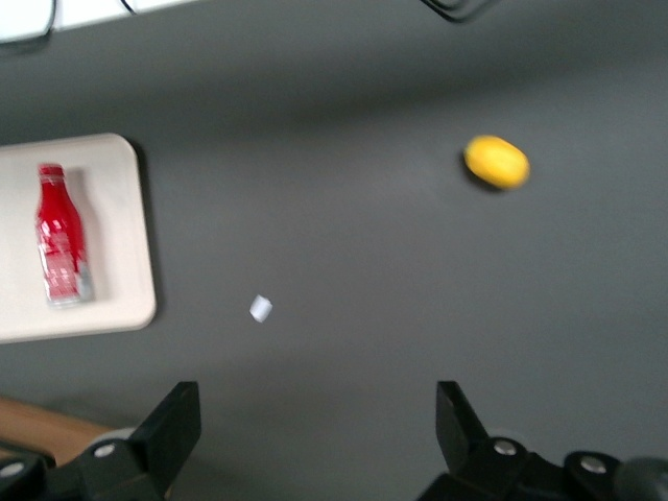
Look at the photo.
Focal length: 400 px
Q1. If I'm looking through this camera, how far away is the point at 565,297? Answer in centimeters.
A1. 54.6

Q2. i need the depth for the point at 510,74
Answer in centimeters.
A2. 54.4

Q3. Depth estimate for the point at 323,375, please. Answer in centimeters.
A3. 56.7

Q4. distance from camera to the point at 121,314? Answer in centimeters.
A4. 57.4

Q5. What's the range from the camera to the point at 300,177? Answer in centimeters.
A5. 55.9

